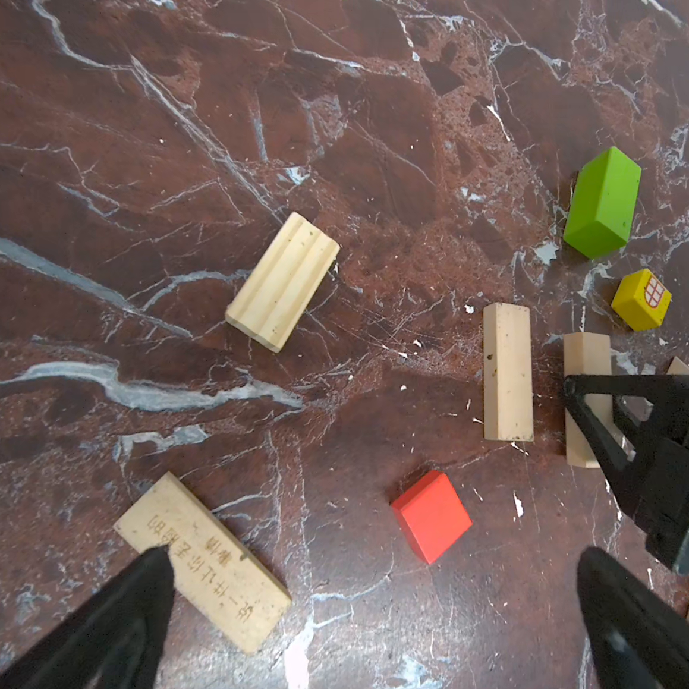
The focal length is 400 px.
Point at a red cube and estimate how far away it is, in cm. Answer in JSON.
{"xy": [430, 515], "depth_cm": 20.1}
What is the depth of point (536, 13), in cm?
31.4
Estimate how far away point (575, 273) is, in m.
0.285
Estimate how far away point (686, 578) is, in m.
0.277
